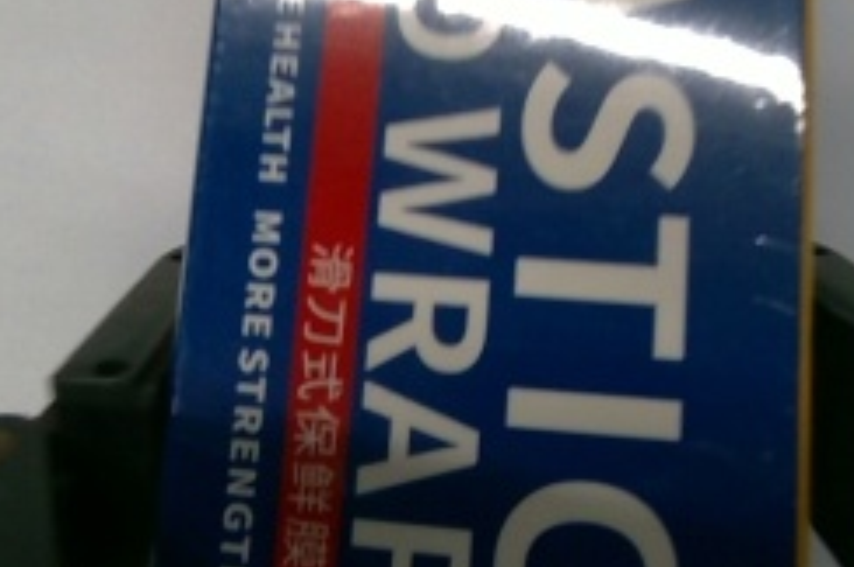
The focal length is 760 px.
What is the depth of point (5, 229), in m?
0.13
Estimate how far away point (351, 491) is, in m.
0.06
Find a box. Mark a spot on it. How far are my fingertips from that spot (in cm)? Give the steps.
Where the fingertips would meet: at (486, 271), depth ≈ 11.2 cm
Box: at (484, 449), depth ≈ 5.5 cm
Ahead = object depth − fingertip depth = 5.5 − 11.2 = -5.7 cm
Right of the fingertips ≈ -0.5 cm
Down from the fingertips ≈ 1.0 cm
Distance = √(ahead² + right² + down²) = √((-5.7)² + (-0.5)² + 1.0²) = 5.8 cm
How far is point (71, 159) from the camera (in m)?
0.13
